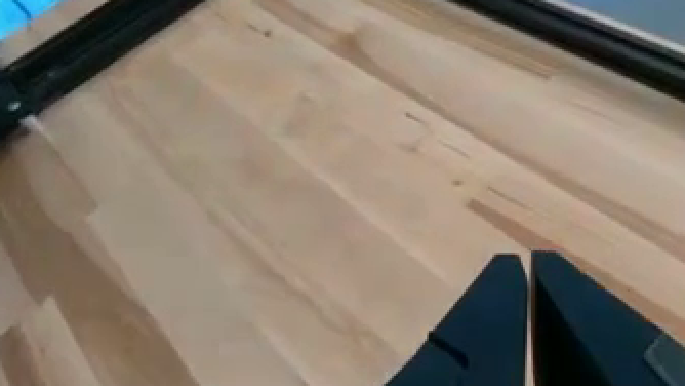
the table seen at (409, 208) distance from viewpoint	16 inches.
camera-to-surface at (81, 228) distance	21 inches.
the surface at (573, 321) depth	3 inches.
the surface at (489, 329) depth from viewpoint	3 inches.
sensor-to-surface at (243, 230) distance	18 inches.
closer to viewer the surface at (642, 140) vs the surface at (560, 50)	The surface at (642, 140).
